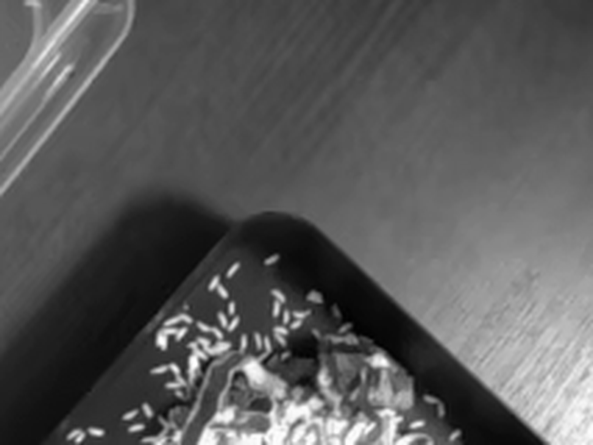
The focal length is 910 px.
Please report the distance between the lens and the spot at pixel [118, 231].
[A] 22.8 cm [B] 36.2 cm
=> [B]
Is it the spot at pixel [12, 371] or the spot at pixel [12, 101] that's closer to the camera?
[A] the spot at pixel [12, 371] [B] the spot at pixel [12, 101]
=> [B]
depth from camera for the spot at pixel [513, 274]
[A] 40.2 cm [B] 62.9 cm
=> [A]
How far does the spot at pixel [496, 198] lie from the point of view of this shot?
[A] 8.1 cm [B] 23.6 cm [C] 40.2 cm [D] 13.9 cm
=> [C]
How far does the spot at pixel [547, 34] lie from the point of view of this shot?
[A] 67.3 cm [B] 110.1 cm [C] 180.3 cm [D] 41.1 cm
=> [D]
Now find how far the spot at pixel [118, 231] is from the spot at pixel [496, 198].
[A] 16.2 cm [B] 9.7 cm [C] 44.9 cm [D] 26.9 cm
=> [A]
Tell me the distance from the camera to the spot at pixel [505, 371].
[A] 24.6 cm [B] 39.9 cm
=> [B]
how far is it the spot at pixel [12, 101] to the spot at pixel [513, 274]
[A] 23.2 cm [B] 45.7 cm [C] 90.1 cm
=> [A]
